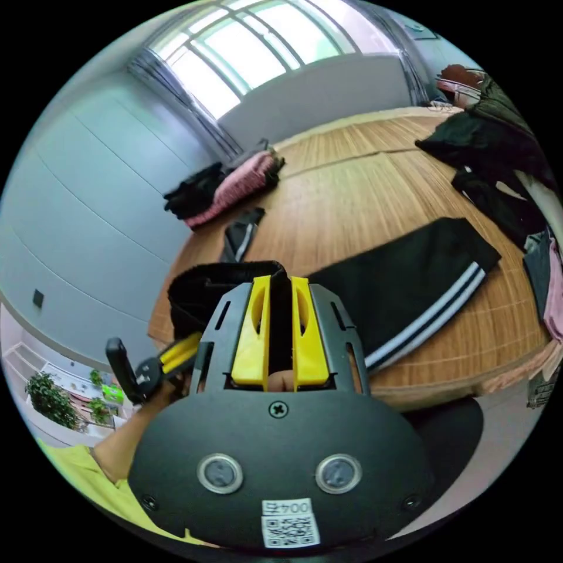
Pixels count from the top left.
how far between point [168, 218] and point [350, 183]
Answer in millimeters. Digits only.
1553
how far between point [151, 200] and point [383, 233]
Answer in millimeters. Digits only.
1741
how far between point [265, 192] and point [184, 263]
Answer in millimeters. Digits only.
543
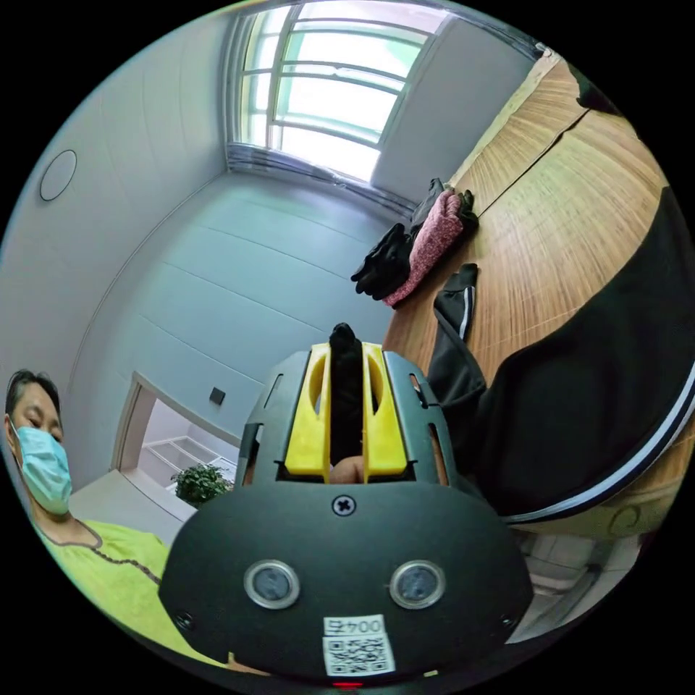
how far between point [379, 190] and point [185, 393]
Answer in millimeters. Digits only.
2745
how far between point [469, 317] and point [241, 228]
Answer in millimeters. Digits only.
2197
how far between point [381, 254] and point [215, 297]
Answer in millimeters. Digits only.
1380
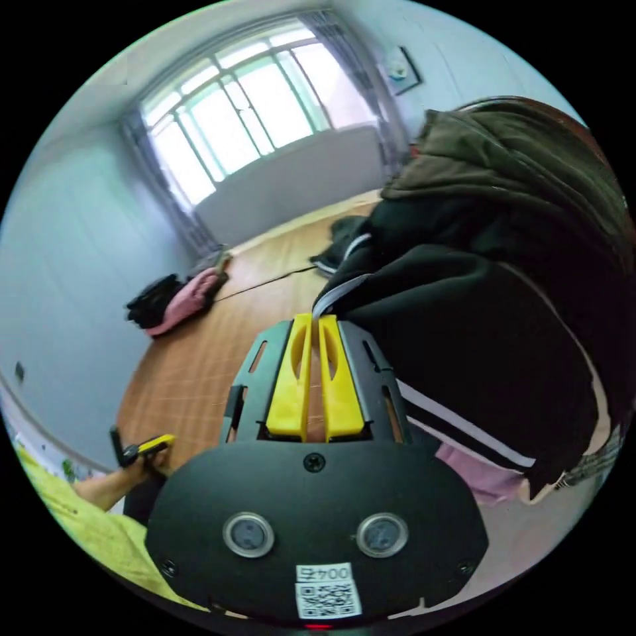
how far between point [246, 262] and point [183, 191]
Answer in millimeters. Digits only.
1938
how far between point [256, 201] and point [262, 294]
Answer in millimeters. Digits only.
1772
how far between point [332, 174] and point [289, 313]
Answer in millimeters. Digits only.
1896
